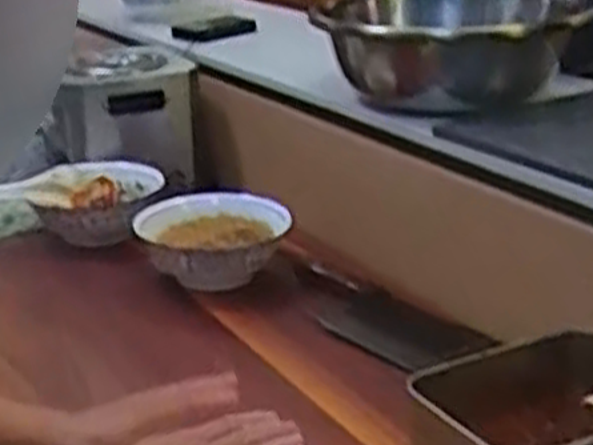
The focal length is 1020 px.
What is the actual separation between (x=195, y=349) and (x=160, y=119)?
1.218 ft

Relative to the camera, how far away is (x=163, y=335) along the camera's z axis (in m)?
1.320

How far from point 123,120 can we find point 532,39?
1.982 ft

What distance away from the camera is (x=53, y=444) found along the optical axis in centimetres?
80.9

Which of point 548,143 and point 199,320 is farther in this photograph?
point 199,320

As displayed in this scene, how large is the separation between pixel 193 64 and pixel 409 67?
0.411 m

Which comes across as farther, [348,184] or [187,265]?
[348,184]

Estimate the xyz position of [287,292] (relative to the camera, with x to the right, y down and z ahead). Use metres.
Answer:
(-0.012, 0.085, 1.247)

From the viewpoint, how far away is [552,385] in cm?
93.9

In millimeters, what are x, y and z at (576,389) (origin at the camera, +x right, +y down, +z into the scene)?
(252, 151, 949)

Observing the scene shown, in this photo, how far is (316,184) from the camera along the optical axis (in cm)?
169.7

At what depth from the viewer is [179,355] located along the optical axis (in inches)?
52.46

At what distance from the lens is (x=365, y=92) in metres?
1.252

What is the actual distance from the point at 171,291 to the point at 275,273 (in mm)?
139

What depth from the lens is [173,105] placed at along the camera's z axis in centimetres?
148.8

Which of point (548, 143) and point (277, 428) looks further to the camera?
point (548, 143)

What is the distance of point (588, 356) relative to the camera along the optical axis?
965 millimetres

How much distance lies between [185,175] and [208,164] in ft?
0.130

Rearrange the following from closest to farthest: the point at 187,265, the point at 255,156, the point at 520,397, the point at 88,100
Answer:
the point at 520,397
the point at 187,265
the point at 88,100
the point at 255,156

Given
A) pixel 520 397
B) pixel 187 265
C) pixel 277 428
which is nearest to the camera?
pixel 277 428

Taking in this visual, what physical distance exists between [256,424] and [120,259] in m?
0.489

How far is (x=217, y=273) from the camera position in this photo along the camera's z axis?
123.8 cm

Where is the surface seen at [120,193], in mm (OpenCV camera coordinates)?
(-237, -39, 1366)
